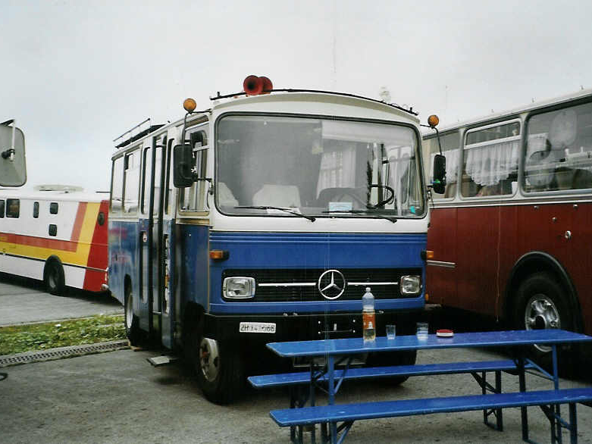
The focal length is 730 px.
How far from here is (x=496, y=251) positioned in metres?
8.89

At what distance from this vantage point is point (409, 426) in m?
5.93

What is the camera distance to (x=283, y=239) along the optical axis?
6.45m

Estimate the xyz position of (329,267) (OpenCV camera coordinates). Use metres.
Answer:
(0.30, 0.41, 6.59)

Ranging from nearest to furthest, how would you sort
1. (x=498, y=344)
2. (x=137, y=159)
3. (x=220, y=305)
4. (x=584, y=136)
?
(x=498, y=344) → (x=220, y=305) → (x=584, y=136) → (x=137, y=159)

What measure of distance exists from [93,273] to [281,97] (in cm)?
1087

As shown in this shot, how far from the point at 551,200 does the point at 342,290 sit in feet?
9.33

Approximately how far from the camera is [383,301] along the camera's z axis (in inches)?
266

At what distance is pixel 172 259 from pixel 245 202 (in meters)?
1.58

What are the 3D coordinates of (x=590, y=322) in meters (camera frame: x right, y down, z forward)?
(2.96, 1.01, 7.31)

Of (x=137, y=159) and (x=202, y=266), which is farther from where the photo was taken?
(x=137, y=159)

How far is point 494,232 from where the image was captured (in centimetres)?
893

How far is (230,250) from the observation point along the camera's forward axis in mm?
6374

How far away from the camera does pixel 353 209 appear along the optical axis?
679cm

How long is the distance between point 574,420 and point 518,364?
70 cm

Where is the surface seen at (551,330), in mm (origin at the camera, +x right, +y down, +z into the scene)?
(2133, 908, 6060)

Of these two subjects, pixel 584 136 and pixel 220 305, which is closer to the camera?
pixel 220 305

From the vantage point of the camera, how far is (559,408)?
5.30m

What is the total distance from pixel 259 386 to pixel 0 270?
15.1 m

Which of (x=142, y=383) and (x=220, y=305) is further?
(x=142, y=383)

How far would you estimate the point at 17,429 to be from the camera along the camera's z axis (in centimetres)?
601

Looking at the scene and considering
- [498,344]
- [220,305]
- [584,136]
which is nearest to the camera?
[498,344]

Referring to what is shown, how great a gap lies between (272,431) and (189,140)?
2.91 meters
